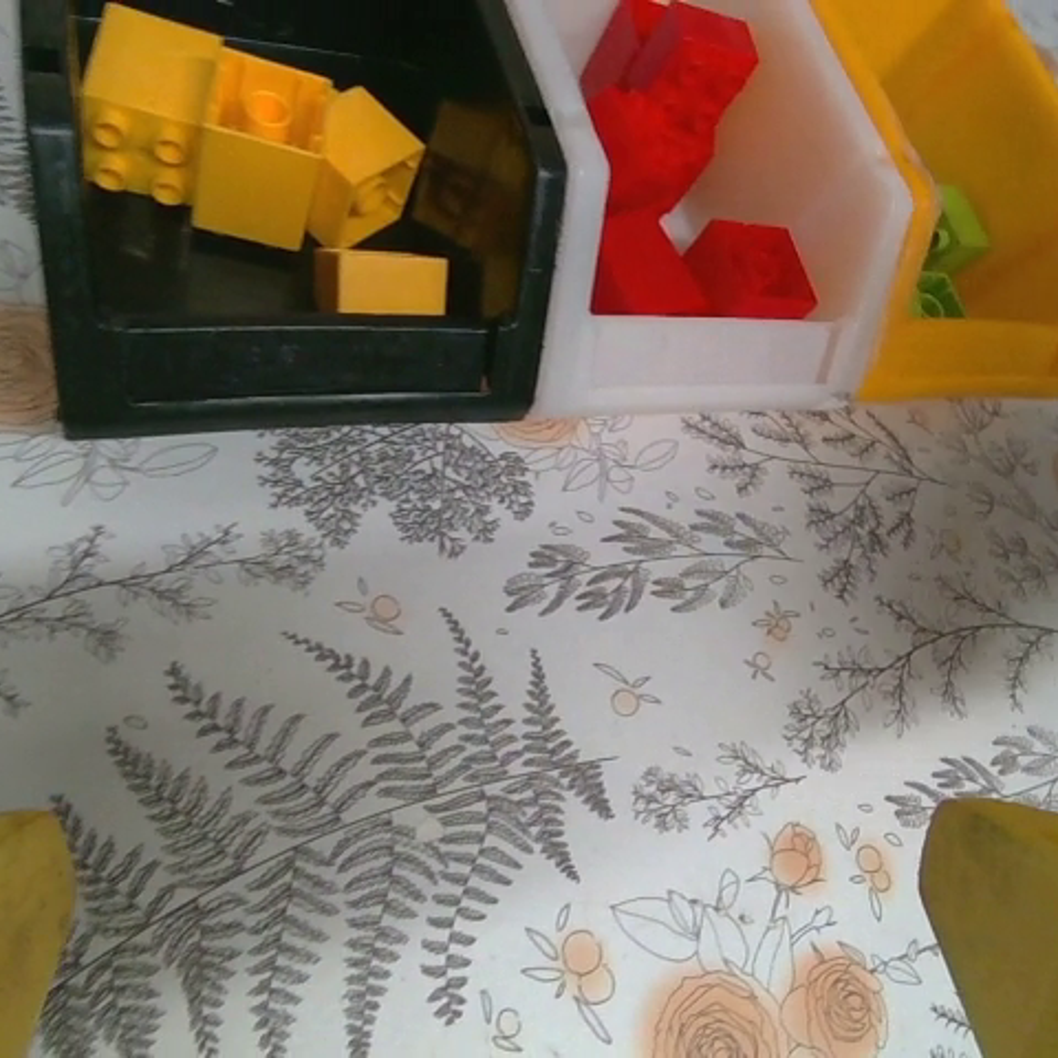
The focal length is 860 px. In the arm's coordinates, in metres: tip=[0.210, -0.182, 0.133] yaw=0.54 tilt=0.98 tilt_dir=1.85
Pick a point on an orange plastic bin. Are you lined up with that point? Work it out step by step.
Orange plastic bin: pixel (979, 155)
Spot straight below the gripper: (302, 911)
Offset right in the image ≈ 0.244 m
Offset up in the image ≈ 0.286 m
Image right, in the arm's axes = (cos(yaw), sin(yaw)) = (cos(0.54), sin(0.54)) = (0.858, 0.514)
Image up, in the arm's axes = (-sin(yaw), cos(yaw)) = (-0.514, 0.858)
Move = offset right * image right + offset up * image up = 0.244 * (0.858, 0.514) + 0.286 * (-0.514, 0.858) = (0.062, 0.371) m
Target = tip + move = (0.210, -0.182) + (0.062, 0.371) = (0.272, 0.189) m
Length of the move = sqrt(0.062^2 + 0.371^2) = 0.376 m
Lined up (within 0.02 m)? 0.376 >= 0.02, so no
